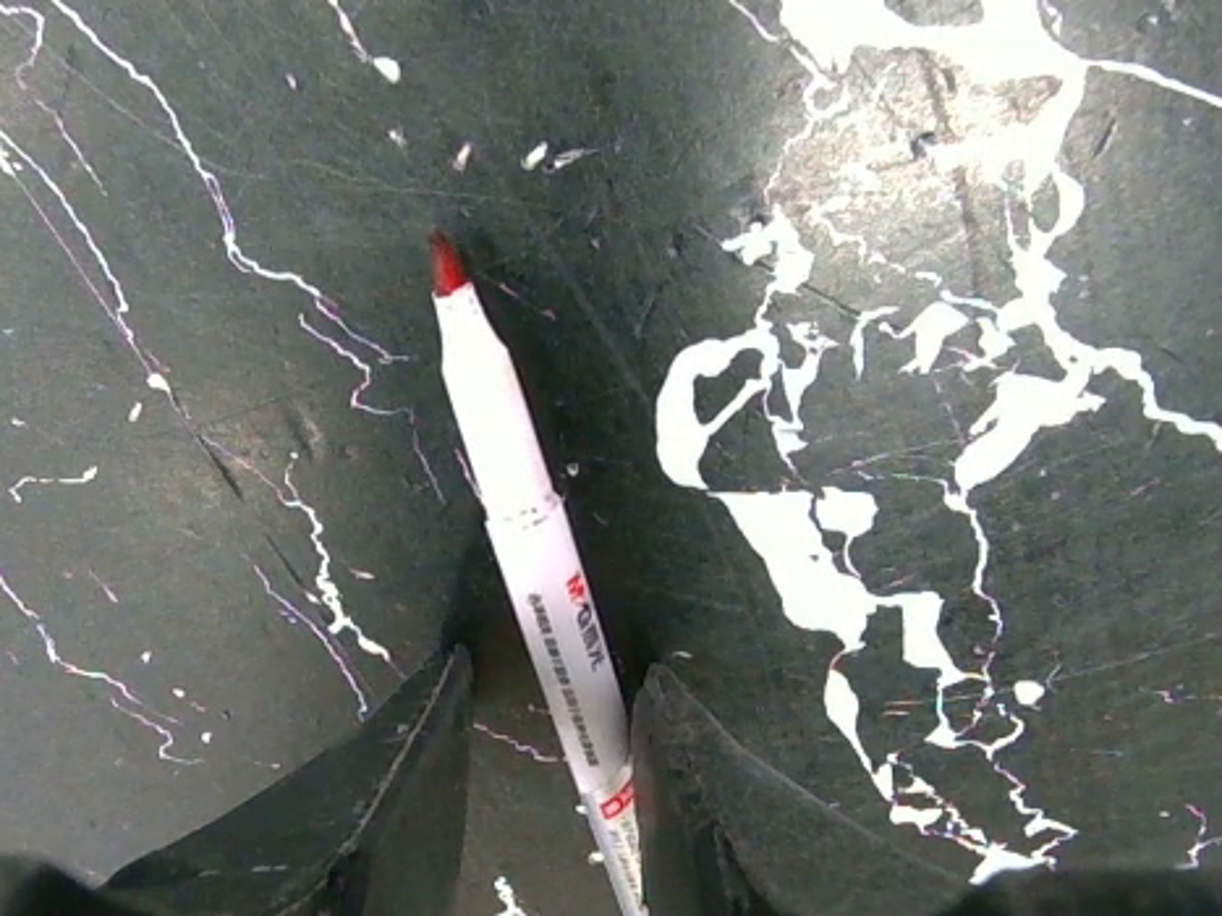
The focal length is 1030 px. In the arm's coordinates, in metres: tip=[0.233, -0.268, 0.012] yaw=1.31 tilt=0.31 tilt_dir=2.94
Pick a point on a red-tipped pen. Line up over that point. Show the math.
Red-tipped pen: pixel (527, 537)
Where the gripper would land: (547, 673)
Error right in the picture ≈ -0.002 m
Error up in the picture ≈ 0.027 m
Picture right, in the arm's axes = (cos(yaw), sin(yaw)) = (cos(1.31), sin(1.31)) = (0.258, 0.966)
Picture up, in the arm's axes = (-sin(yaw), cos(yaw)) = (-0.966, 0.258)
Move = error right × picture right + error up × picture up = -0.002 × (0.258, 0.966) + 0.027 × (-0.966, 0.258) = (-0.027, 0.005) m
Target = tip + move = (0.233, -0.268) + (-0.027, 0.005) = (0.206, -0.263) m
Length of the move = √((-0.027)² + 0.005²) = 0.027 m
Lined up before moving (within 0.02 m)? 0.027 ≥ 0.02, so no
